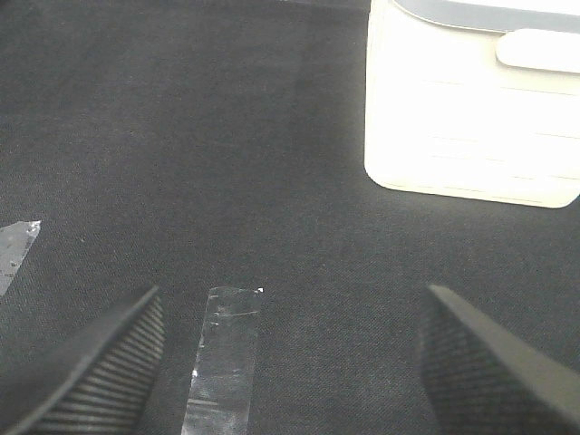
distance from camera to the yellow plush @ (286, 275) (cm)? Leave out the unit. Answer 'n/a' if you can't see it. n/a
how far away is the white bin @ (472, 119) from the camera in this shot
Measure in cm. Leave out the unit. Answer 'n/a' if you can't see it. 37.4
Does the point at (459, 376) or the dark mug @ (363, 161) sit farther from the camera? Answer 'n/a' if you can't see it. n/a
